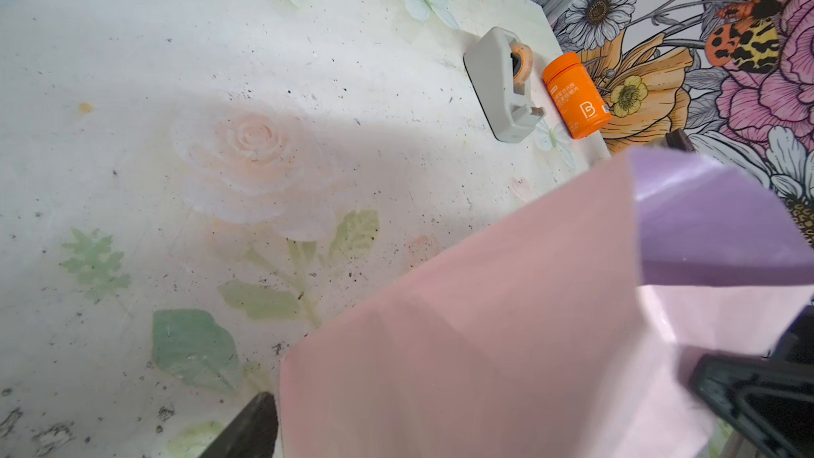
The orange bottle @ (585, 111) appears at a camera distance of 464 millimeters.
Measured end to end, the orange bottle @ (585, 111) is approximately 113 millimeters.
